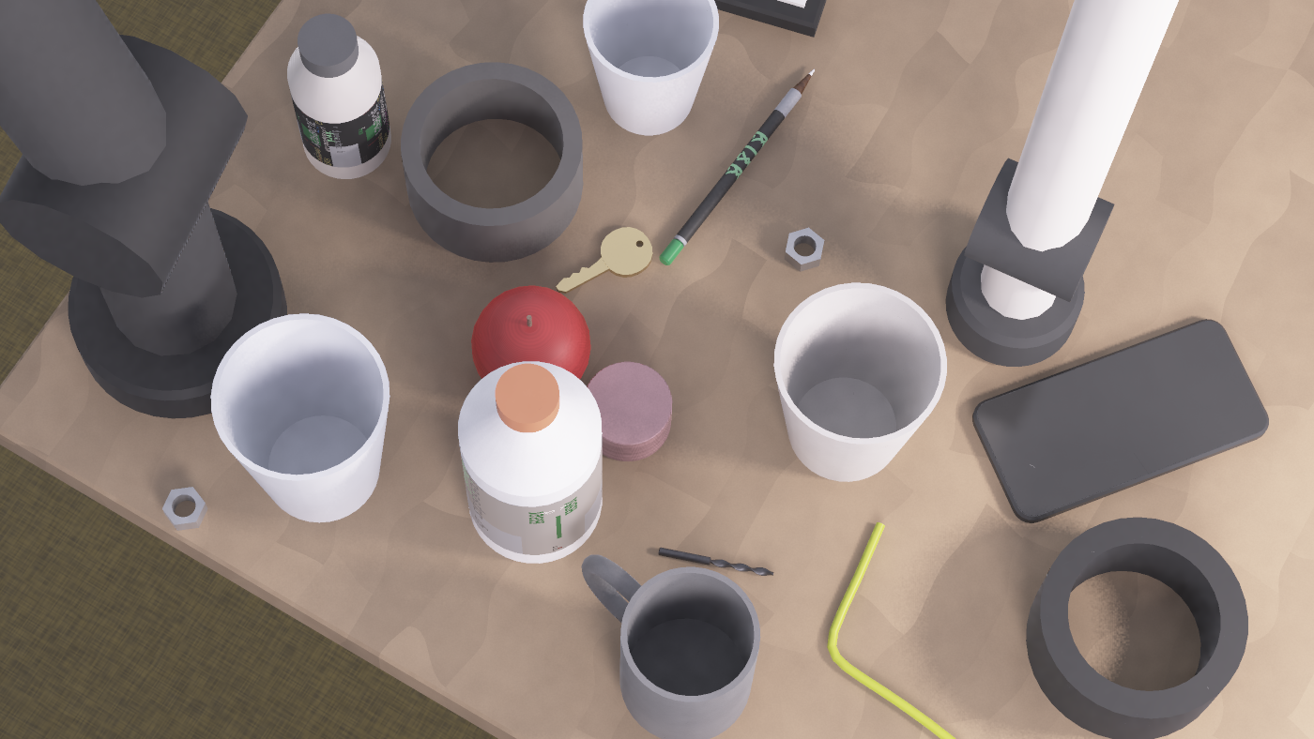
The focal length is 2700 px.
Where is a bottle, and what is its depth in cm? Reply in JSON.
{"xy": [532, 460], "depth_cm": 127.9}
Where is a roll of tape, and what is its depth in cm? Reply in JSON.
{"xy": [481, 102], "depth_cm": 146.3}
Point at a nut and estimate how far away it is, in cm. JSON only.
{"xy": [180, 497], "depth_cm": 139.5}
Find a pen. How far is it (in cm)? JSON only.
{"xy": [733, 172], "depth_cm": 146.7}
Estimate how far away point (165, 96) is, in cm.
122.6
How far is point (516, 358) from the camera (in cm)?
137.7
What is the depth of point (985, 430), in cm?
141.5
